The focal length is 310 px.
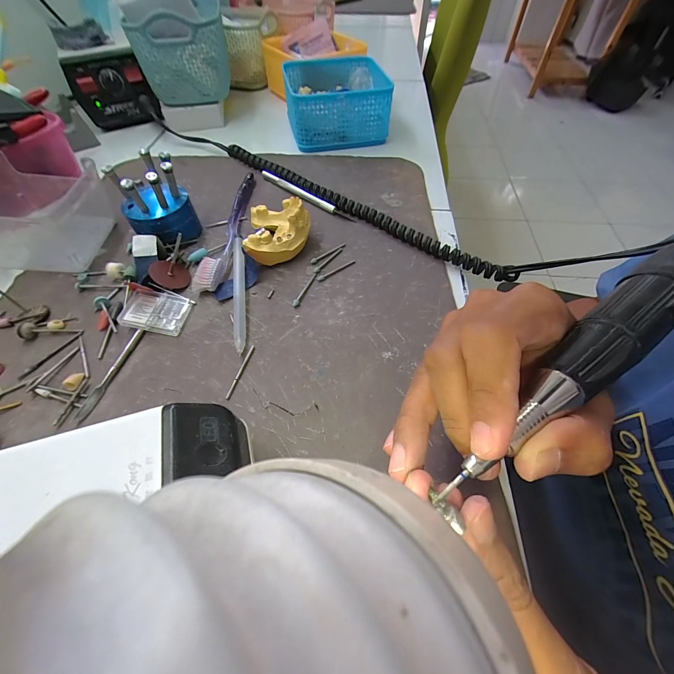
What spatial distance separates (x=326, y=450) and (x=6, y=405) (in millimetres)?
221

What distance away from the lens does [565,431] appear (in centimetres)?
11.1

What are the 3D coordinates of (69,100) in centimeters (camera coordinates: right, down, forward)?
(-38.1, -33.7, 44.1)

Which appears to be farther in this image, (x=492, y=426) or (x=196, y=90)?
(x=196, y=90)

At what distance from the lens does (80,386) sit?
8.56 inches

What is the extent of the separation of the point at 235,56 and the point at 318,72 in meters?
0.165

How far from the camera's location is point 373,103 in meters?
0.385

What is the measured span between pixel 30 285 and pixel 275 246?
0.733 ft

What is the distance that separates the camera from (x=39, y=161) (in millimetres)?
330

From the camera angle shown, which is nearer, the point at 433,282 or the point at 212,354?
the point at 212,354

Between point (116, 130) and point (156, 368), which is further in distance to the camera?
point (116, 130)

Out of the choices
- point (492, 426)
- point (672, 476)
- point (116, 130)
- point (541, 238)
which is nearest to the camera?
point (492, 426)

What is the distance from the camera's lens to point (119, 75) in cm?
41.3

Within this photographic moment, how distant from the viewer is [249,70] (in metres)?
0.513

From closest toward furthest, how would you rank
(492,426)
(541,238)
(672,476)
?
(492,426) < (672,476) < (541,238)

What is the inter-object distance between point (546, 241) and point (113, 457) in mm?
1999

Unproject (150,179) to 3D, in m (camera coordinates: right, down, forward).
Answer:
(-0.152, -0.128, 0.252)

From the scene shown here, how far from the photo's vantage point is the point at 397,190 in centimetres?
36.2

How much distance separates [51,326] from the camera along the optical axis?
0.245m

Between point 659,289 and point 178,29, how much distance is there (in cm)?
52.2

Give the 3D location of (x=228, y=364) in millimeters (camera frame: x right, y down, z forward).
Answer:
(-80, 20, 229)

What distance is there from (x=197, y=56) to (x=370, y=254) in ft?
1.159

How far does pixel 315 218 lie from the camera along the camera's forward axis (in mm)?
330
